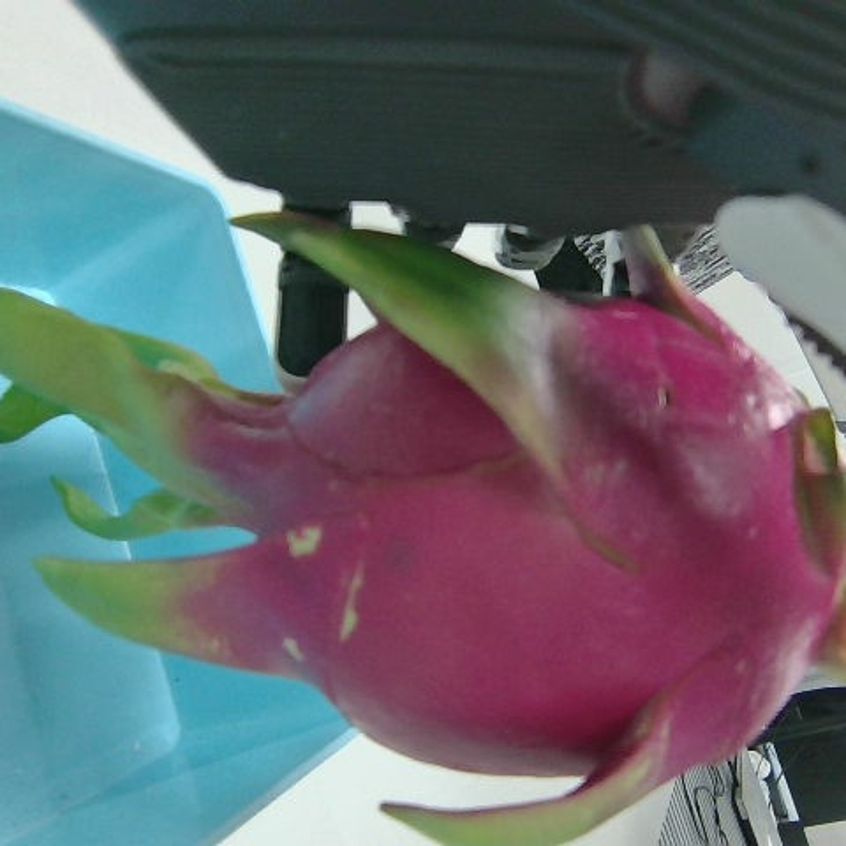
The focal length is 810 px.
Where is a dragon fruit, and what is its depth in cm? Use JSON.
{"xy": [540, 564], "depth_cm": 10.6}
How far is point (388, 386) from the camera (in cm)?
11.8
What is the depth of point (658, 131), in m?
0.084
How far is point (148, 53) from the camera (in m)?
0.085
